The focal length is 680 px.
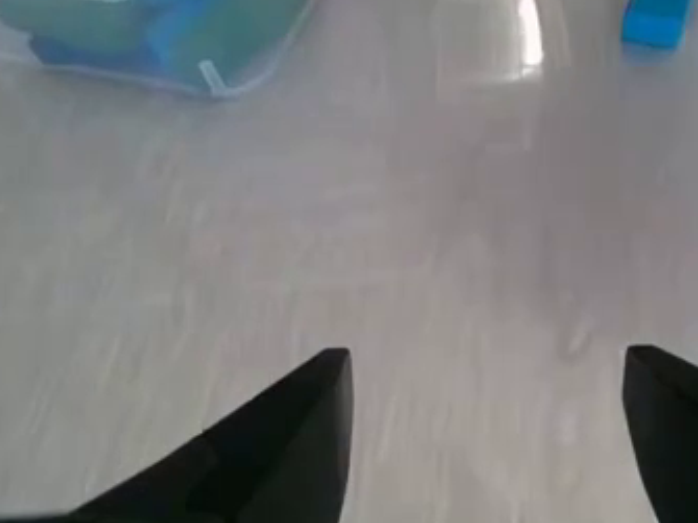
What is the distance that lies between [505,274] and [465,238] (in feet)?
0.073

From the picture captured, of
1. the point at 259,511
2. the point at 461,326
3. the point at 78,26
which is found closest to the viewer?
the point at 259,511

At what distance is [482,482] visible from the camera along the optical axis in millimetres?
214

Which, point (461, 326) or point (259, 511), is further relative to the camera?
point (461, 326)

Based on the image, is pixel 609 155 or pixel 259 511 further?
pixel 609 155

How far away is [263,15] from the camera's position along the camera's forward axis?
325 millimetres

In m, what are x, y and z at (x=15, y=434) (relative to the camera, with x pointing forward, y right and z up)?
(0.259, -0.121, -0.063)

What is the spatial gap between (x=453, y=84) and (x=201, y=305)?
148 mm

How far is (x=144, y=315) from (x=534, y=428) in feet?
0.509

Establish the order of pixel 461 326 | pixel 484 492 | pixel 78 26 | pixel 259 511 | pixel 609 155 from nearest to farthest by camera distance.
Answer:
pixel 259 511 < pixel 484 492 < pixel 461 326 < pixel 609 155 < pixel 78 26

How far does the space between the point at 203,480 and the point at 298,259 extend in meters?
0.209

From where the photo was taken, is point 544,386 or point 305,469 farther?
point 544,386

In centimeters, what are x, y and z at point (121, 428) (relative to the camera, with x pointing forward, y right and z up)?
(25.1, -8.1, -6.0)

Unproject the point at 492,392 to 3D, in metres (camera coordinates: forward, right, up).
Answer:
(0.229, 0.050, -0.045)

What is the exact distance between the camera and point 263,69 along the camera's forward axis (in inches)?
13.14

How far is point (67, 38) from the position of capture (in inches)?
13.05

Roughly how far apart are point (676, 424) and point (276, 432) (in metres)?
0.051

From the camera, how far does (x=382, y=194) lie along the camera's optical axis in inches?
11.11

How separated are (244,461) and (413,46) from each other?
287 millimetres

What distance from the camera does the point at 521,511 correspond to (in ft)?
0.678

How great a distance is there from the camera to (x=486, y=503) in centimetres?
21.1

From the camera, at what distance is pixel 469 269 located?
255 millimetres

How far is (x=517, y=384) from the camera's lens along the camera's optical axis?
228mm
